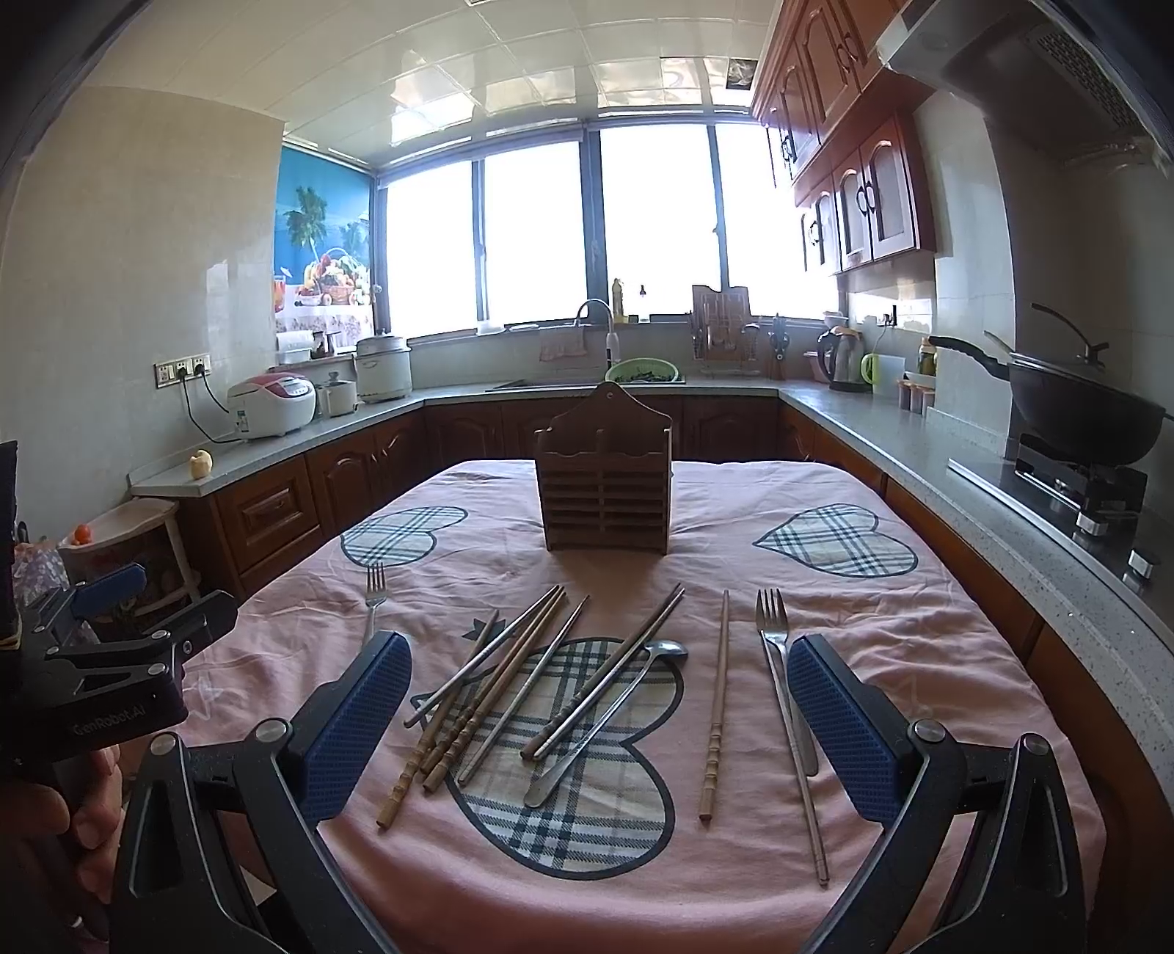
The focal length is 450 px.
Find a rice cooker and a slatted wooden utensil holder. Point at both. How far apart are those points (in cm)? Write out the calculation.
Rice cooker: pixel (381, 359), depth ≈ 180.5 cm
Slatted wooden utensil holder: pixel (605, 455), depth ≈ 48.3 cm
Difference across the image ≈ 114.9 cm
Depth difference = 180.5 - 48.3 = 132.2 cm
Straight-line distance = √(difference across the image² + depth difference²) = √(114.9² + 132.2²) = 175.2 cm
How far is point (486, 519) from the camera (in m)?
0.629
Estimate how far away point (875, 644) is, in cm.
30.4
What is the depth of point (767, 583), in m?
0.432
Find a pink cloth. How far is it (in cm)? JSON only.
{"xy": [931, 660], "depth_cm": 27.2}
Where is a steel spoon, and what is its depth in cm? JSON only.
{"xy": [544, 787], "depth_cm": 23.0}
